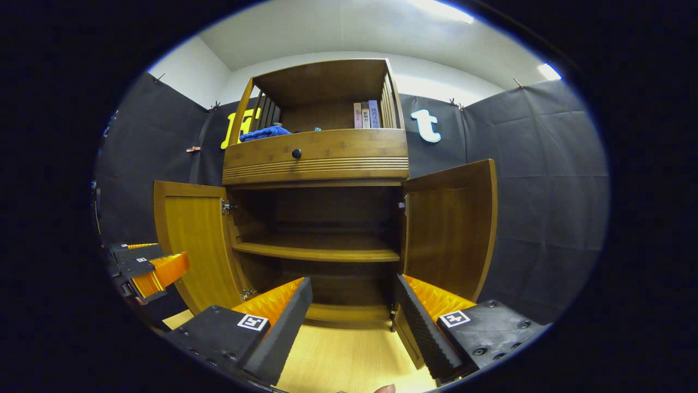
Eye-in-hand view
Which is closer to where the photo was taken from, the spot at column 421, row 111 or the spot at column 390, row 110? The spot at column 390, row 110.
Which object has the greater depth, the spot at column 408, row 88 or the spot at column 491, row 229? The spot at column 408, row 88.
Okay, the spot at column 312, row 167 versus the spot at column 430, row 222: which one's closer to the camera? The spot at column 430, row 222.
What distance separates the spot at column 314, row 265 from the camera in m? 0.815 m.
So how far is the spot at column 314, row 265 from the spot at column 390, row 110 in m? 0.858 m.
